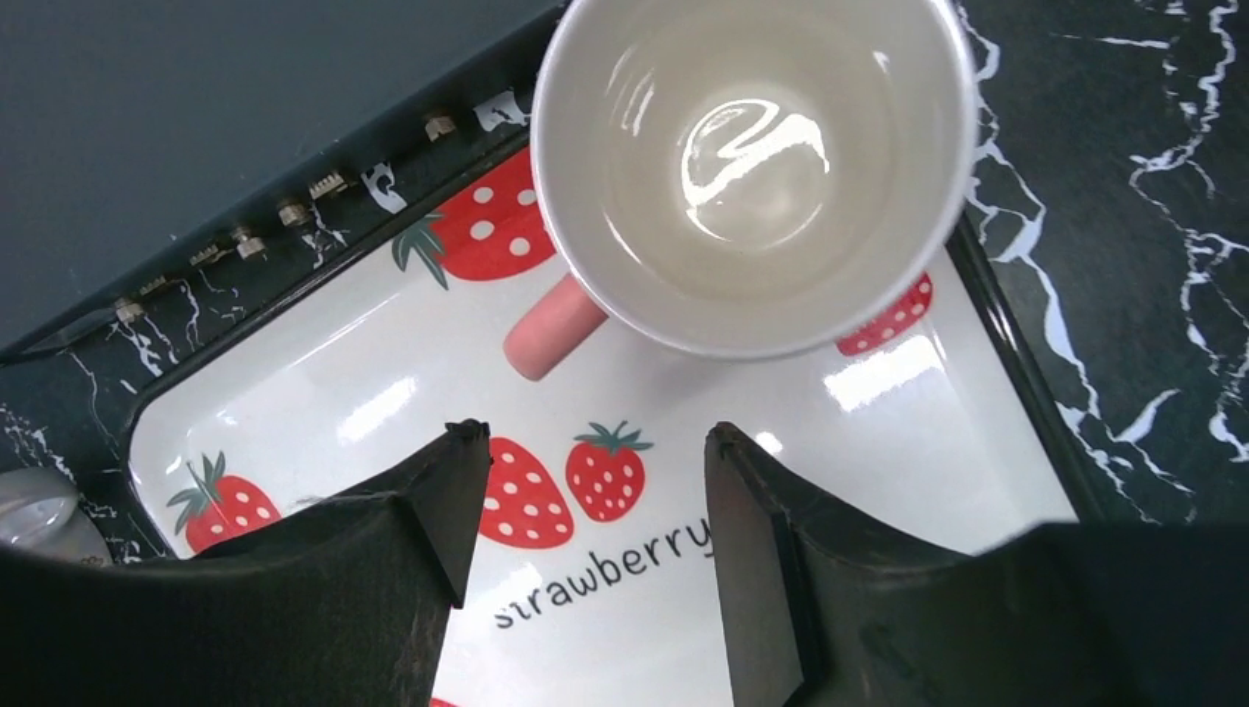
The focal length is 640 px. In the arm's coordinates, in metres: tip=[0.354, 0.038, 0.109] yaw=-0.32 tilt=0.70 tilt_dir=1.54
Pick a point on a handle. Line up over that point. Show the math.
Handle: at (557, 324)
Going straight down, the gripper lands at: (660, 357)
Offset right in the image ≈ -0.008 m
Offset up in the image ≈ 0.025 m
Image right, in the arm's axes = (cos(yaw), sin(yaw)) = (cos(-0.32), sin(-0.32)) = (0.949, -0.315)
Image up, in the arm's axes = (-sin(yaw), cos(yaw)) = (0.315, 0.949)
Move = offset right * image right + offset up * image up = -0.008 * (0.949, -0.315) + 0.025 * (0.315, 0.949) = (0.000, 0.026) m
Target = tip + move = (0.354, 0.038) + (0.000, 0.026) = (0.354, 0.064) m
Length of the move = sqrt(0.000^2 + 0.026^2) = 0.026 m
Already lined up (within 0.02 m)? 0.026 >= 0.02, so no
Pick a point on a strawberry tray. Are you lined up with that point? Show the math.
Strawberry tray: at (310, 401)
Going straight down, the gripper lands at: (660, 357)
Offset right in the image ≈ -0.151 m
Offset up in the image ≈ -0.025 m
Image right, in the arm's axes = (cos(yaw), sin(yaw)) = (cos(-0.32), sin(-0.32)) = (0.949, -0.315)
Image up, in the arm's axes = (-sin(yaw), cos(yaw)) = (0.315, 0.949)
Move = offset right * image right + offset up * image up = -0.151 * (0.949, -0.315) + (-0.025) * (0.315, 0.949) = (-0.151, 0.024) m
Target = tip + move = (0.354, 0.038) + (-0.151, 0.024) = (0.203, 0.062) m
Length of the move = sqrt((-0.151)^2 + 0.024^2) = 0.153 m
Lined up (within 0.02 m)? 0.153 >= 0.02, so no
